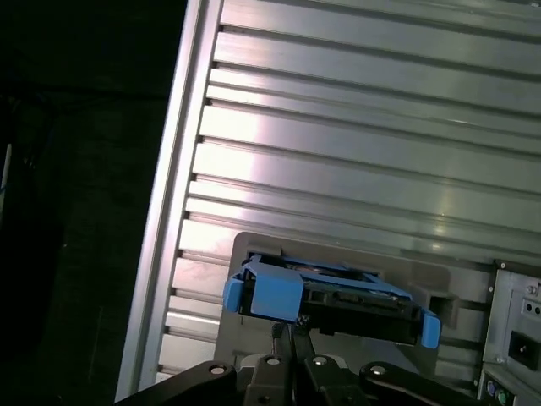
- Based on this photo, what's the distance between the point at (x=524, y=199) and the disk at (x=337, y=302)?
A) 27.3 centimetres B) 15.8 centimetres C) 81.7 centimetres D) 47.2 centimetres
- A
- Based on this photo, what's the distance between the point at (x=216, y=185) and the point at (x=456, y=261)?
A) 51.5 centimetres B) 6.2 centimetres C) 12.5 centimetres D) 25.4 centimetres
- D
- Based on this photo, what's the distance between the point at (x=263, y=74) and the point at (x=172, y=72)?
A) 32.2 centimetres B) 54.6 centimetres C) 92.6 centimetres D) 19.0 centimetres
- C
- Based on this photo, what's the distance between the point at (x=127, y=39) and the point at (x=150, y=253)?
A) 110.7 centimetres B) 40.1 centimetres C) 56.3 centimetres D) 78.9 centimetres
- A
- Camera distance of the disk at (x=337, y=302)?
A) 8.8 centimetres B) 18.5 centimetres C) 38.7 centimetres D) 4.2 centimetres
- B
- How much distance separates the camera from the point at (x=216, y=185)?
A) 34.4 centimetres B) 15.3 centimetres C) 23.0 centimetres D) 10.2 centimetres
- A
